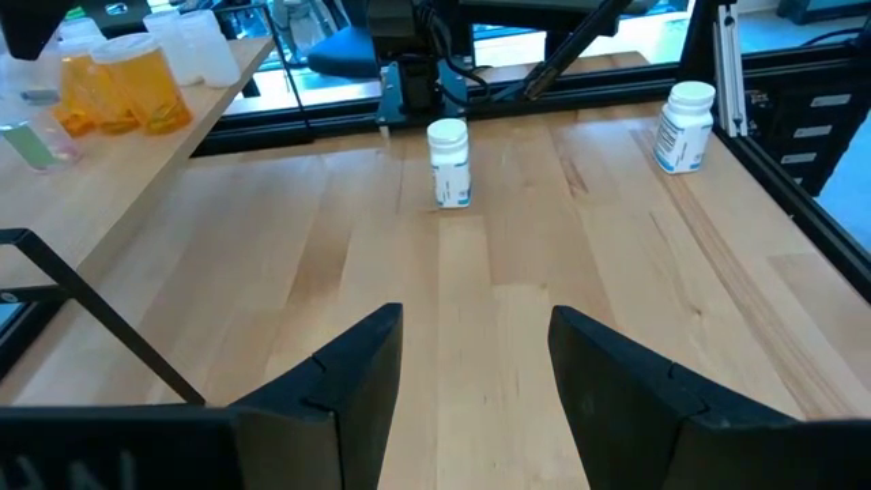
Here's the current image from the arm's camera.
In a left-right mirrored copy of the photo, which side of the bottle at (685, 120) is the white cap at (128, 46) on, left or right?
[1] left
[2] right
[2] right
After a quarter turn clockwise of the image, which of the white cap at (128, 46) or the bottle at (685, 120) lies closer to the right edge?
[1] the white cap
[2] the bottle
[1] the white cap
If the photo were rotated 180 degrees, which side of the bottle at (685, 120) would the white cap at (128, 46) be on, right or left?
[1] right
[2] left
[1] right
